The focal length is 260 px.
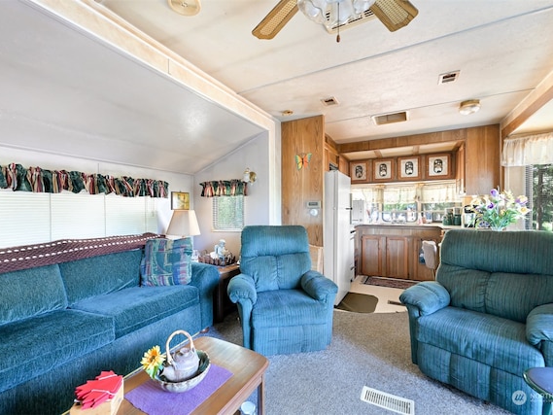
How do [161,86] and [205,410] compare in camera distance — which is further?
[161,86]

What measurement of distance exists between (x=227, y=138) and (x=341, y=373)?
2.89m

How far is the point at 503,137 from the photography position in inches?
146

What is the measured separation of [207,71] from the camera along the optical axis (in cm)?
240

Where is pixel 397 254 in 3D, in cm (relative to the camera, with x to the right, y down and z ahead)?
(210, 81, 449)

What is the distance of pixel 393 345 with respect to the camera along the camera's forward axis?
7.58 ft

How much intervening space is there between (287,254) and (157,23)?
2205 millimetres

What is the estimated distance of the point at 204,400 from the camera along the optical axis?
1.09 m

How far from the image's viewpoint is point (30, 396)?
1362 millimetres

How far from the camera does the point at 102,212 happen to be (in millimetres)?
3029

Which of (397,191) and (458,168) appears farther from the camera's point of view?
(397,191)

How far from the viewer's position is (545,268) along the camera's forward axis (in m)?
1.84

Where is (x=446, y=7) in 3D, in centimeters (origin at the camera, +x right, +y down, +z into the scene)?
(108, -128, 165)

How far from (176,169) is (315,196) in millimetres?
2105

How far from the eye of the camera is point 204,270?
261 cm

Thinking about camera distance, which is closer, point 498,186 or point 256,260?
point 256,260

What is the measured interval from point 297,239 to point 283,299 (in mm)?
714

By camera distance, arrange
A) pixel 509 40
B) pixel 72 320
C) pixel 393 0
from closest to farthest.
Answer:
pixel 393 0, pixel 72 320, pixel 509 40

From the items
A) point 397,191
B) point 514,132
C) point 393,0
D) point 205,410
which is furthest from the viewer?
point 397,191

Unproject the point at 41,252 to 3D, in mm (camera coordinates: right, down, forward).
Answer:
(-1778, 337, 1915)

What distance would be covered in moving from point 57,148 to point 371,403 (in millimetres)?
3423

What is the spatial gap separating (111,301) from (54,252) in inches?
22.8

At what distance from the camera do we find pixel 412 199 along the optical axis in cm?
531
